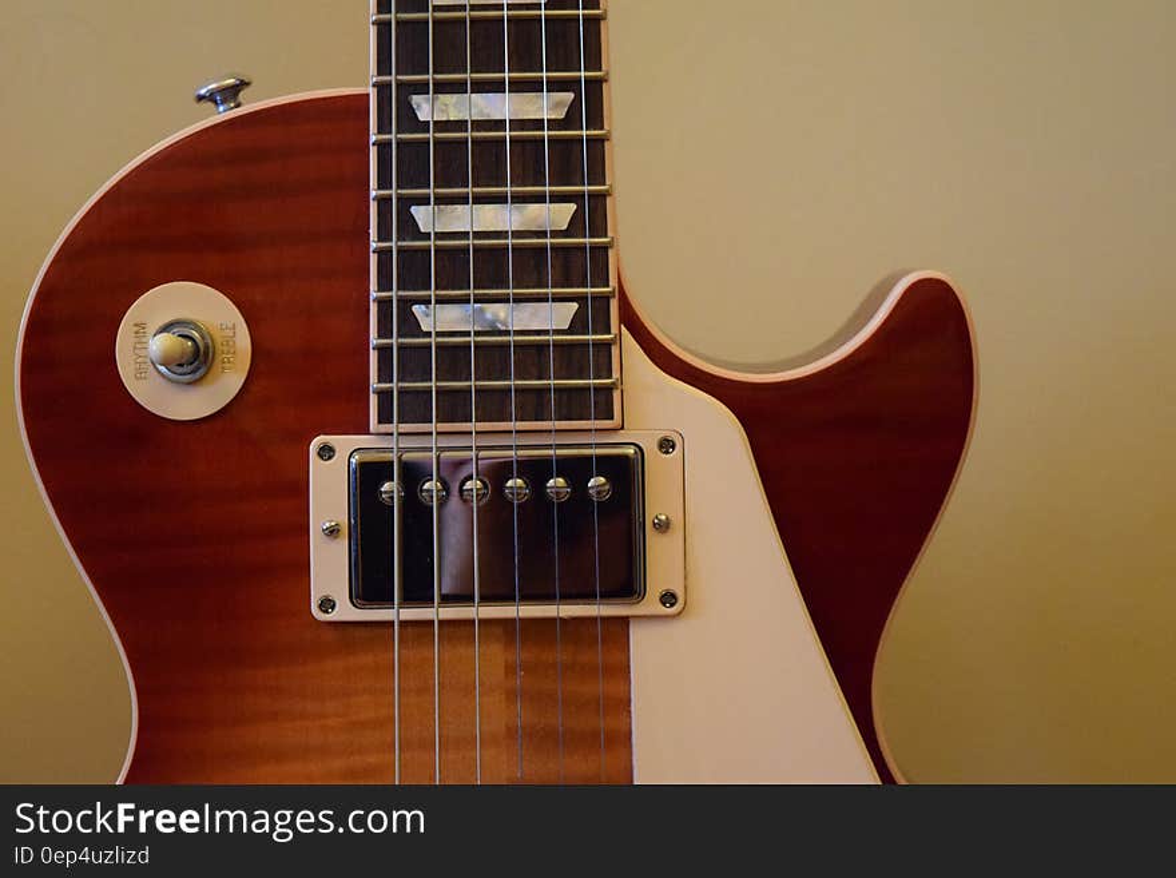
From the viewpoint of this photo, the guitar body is 37.9 cm away.
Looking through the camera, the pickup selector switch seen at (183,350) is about 37.3 cm away.
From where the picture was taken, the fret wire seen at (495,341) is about 38.4 cm away.
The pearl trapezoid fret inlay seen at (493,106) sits 39.0 cm from the camera.
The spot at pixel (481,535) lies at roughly 37.8 cm from the camera.
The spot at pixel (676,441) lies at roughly 38.4 cm from the camera.
